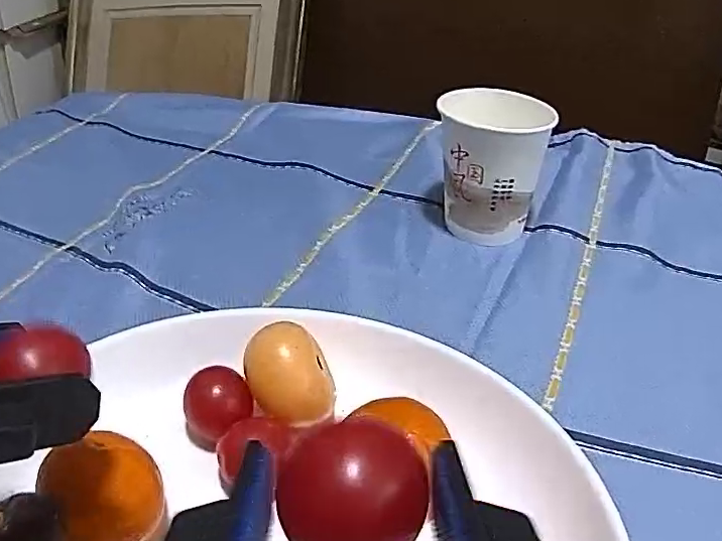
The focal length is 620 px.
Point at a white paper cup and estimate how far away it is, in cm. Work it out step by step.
Pixel: (491, 166)
Opposite edges: (443, 165), (543, 165)
Apparent span = 543 − 443 = 100 px
Physical span ≈ 6.0 cm
Depth = focal length × physical span / apparent span = 620 × 6.0 / 100 = 37.2 cm
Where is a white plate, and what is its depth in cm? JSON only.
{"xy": [552, 453], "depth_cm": 21.7}
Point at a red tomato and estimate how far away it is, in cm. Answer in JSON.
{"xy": [37, 354], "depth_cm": 14.5}
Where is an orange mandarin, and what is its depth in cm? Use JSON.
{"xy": [103, 489], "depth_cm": 18.7}
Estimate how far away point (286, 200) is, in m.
0.428
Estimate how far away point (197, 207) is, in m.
0.421
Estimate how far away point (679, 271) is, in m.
0.365
